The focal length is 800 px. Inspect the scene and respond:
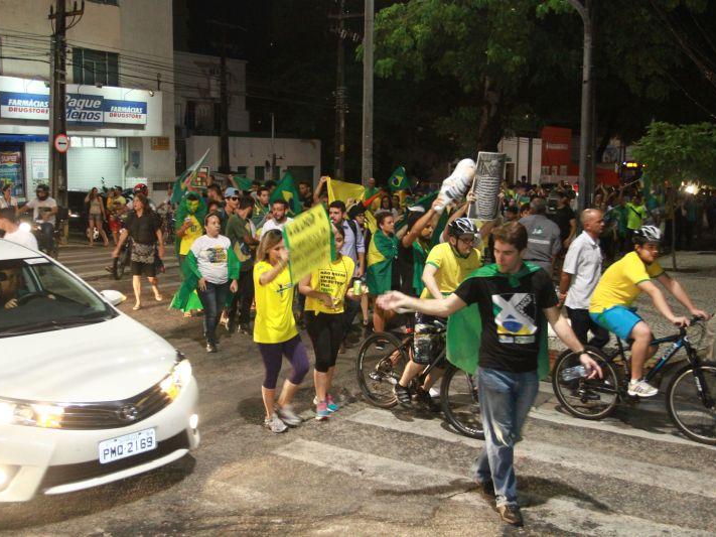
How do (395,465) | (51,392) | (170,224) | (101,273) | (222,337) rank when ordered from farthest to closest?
(170,224)
(101,273)
(222,337)
(395,465)
(51,392)

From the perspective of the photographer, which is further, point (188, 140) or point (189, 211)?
point (188, 140)

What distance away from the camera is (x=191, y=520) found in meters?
5.05

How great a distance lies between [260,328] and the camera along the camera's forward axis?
686cm

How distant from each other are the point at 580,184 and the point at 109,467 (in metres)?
9.95

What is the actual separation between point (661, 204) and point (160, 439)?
19.0m

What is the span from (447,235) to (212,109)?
3878 centimetres

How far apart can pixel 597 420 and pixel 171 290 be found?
913 cm

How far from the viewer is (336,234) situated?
8.54 m

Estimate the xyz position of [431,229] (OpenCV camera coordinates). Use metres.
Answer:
(0.94, -0.50, 10.31)

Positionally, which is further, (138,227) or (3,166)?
(3,166)

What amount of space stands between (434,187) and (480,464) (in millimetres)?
34237

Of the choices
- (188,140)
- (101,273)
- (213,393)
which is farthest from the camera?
(188,140)

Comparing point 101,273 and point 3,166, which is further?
point 3,166

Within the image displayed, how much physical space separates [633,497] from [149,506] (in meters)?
3.27

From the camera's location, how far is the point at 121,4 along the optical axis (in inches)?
1252

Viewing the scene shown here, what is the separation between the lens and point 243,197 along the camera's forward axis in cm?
1173

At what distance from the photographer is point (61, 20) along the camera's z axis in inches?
899

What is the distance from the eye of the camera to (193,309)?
1201 centimetres

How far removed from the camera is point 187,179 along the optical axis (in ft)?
47.8

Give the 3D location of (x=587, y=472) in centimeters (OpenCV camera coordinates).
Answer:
(171, 151, 599)

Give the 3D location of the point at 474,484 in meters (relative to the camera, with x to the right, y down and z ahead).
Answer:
(0.83, 1.54, 5.74)

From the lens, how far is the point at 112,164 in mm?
33305
